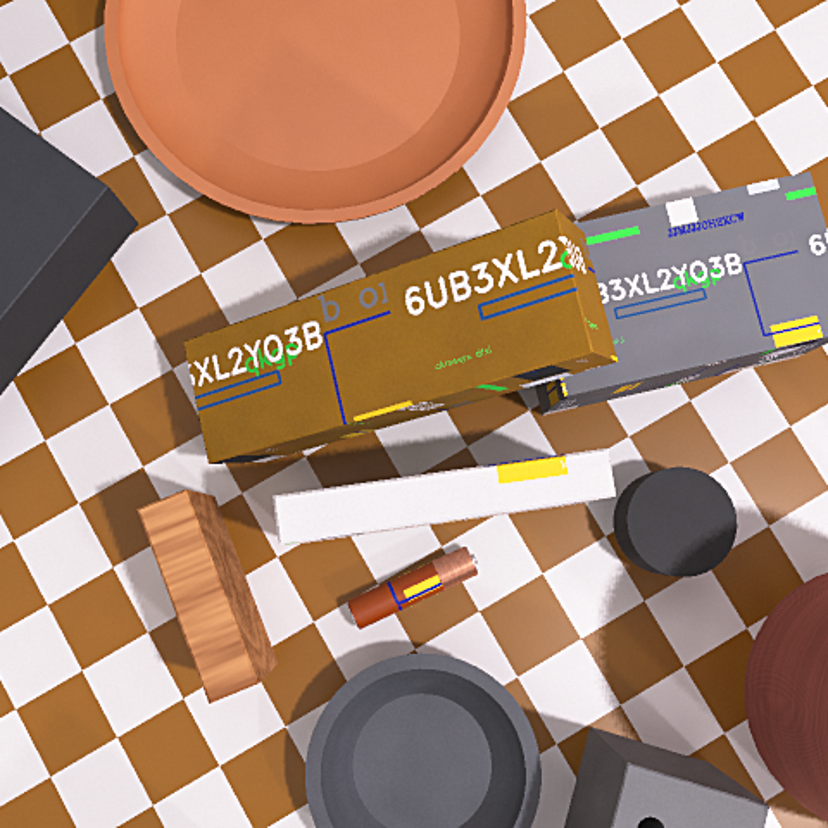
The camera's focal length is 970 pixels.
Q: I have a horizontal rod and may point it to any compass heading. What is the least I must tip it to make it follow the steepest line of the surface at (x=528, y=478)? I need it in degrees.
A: 0
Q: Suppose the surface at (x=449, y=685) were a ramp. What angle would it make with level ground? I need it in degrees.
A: 50
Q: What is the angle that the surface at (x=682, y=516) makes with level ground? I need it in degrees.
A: 0
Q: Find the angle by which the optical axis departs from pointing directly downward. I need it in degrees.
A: 7
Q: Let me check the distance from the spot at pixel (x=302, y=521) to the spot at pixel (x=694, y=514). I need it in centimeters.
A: 13
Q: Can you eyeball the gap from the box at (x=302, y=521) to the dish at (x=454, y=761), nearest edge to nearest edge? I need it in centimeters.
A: 4
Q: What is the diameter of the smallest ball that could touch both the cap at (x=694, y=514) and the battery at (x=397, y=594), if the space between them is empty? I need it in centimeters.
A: 5
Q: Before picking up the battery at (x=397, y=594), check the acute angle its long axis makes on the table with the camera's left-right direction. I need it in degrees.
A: 25
